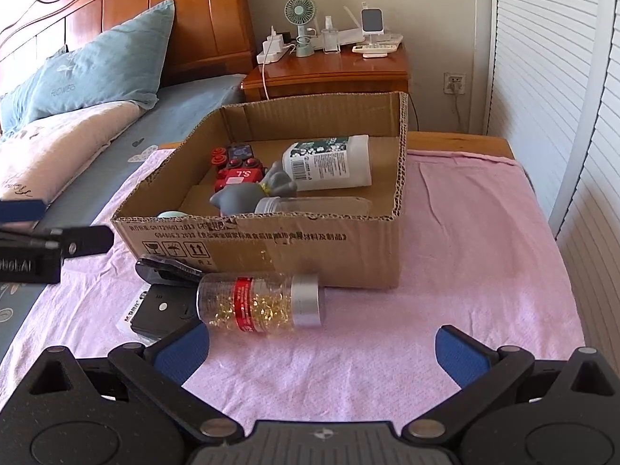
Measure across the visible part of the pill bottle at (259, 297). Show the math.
Real size ≈ 4.2 cm
Opposite edges: (259, 276), (259, 332)
Size in pixels = 332 - 276 = 56 px
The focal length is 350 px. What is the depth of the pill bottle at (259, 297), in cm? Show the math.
Depth = focal length · real size / size in pixels = 350 · 4.2 / 56 = 26.2 cm
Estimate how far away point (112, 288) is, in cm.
32.6
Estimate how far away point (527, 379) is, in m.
0.076
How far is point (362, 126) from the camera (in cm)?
43.5
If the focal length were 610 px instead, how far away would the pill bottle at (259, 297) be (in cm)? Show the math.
Depth = focal length · real size / size in pixels = 610 · 4.2 / 56 = 45.8 cm
